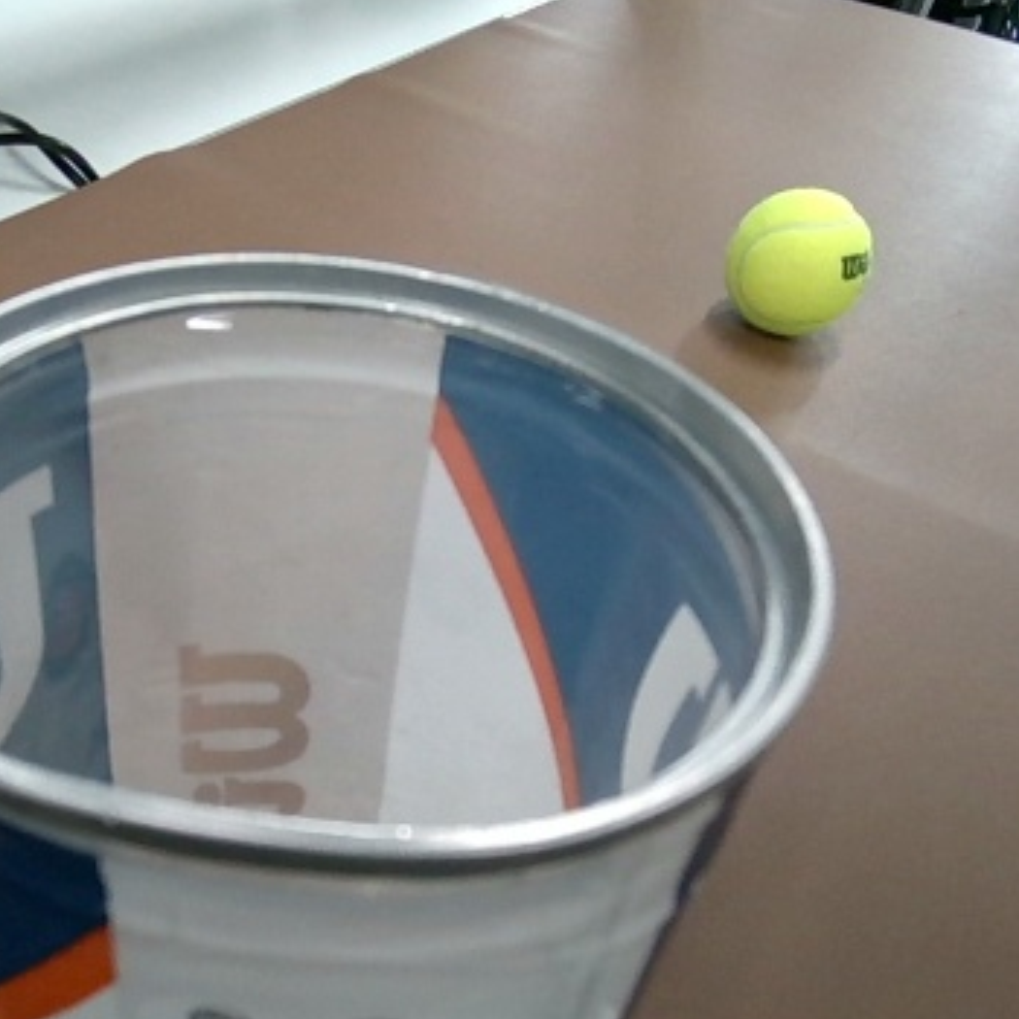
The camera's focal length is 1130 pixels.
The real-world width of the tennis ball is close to 65 mm.
